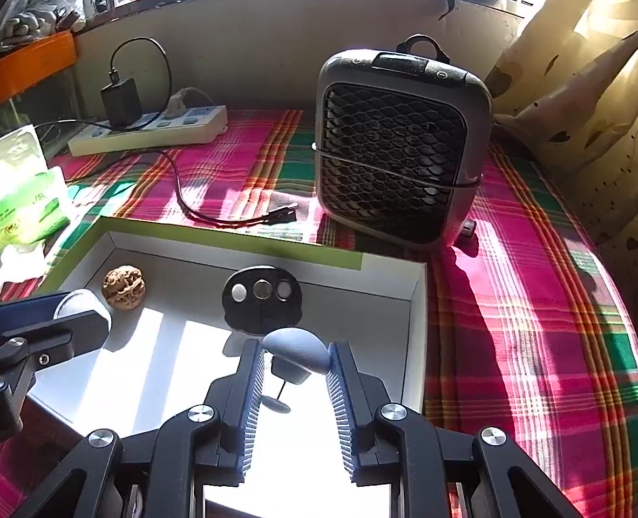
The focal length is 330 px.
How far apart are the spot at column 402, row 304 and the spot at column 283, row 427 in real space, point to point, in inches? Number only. 4.1
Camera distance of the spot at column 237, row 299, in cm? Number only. 18.6
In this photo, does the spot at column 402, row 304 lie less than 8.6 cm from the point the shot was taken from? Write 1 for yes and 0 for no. 0
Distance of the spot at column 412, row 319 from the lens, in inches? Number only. 7.4
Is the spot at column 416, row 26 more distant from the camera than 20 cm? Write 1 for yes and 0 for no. 1
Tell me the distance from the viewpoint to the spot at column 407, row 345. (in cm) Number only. 18.5
